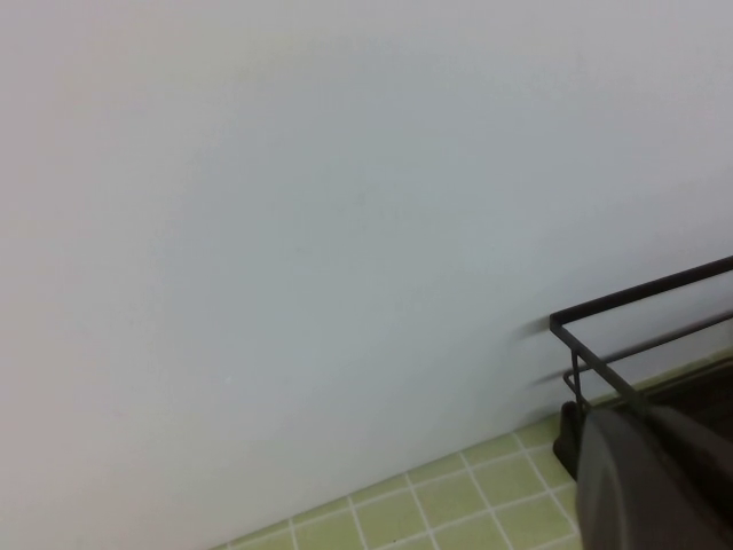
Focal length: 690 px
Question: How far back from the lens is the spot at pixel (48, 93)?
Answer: Estimated at 0.32 metres.

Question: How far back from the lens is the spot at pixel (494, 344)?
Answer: Estimated at 0.52 metres.

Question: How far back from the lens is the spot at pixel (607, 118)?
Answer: Estimated at 0.45 metres.

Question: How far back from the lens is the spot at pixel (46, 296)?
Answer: Estimated at 0.38 metres.

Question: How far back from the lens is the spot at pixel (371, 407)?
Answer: Estimated at 0.51 metres.

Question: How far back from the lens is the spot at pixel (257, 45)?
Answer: Estimated at 0.34 metres.

